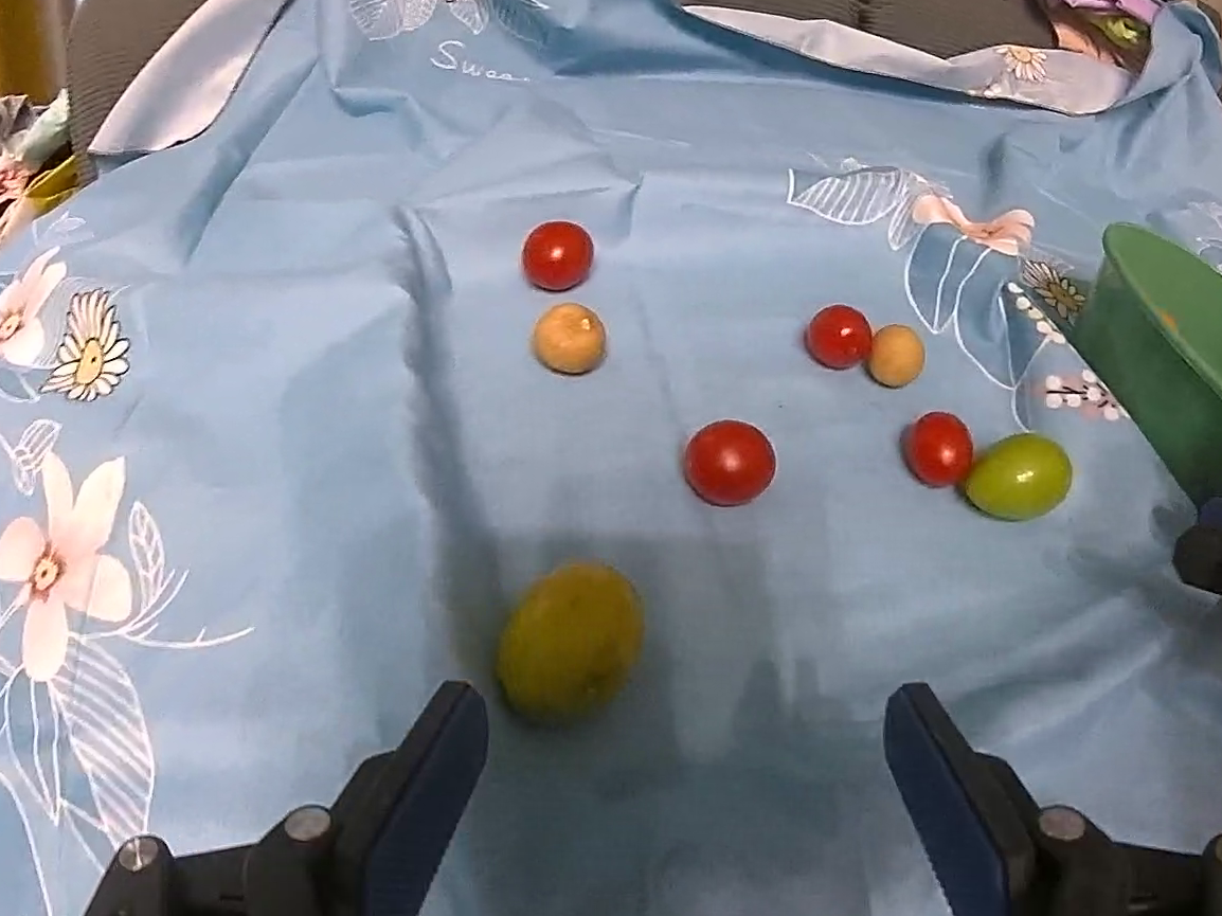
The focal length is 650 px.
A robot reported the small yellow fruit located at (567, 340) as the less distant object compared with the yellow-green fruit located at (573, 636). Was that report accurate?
No.

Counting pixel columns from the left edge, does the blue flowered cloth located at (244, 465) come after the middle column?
No.

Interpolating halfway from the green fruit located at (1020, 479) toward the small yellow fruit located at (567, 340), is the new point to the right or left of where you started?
Left.

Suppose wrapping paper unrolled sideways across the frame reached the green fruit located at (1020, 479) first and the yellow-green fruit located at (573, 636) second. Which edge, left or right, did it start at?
Right.

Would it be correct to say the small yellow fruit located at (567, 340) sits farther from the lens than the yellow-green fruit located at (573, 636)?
Yes.

